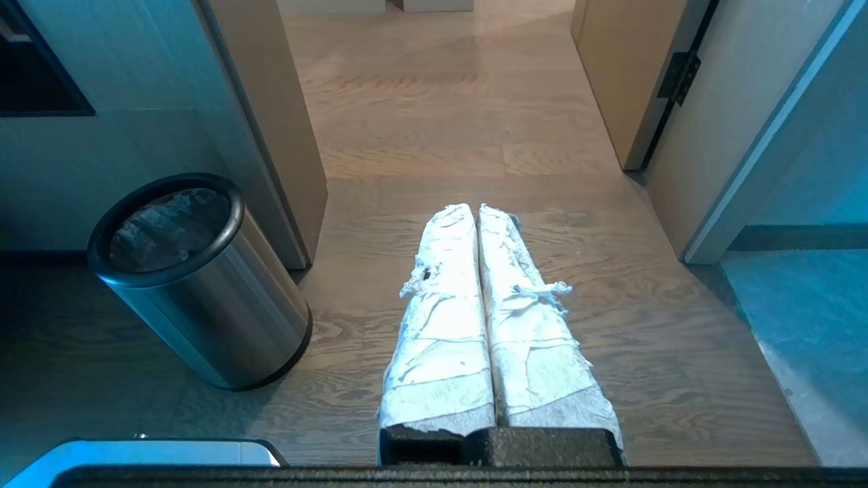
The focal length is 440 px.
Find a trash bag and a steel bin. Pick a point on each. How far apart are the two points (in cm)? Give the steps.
Trash bag: at (166, 227), depth ≈ 69.0 cm
Steel bin: at (211, 318), depth ≈ 63.0 cm
Gap across the image ≈ 17.0 cm
Depth gap = 69.0 - 63.0 = 6.0 cm
Distance = √(gap across the image² + depth gap²) = √(17.0² + 6.0²) = 18.0 cm
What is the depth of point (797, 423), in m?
0.729
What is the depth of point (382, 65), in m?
1.527
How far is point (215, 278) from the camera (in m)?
0.591
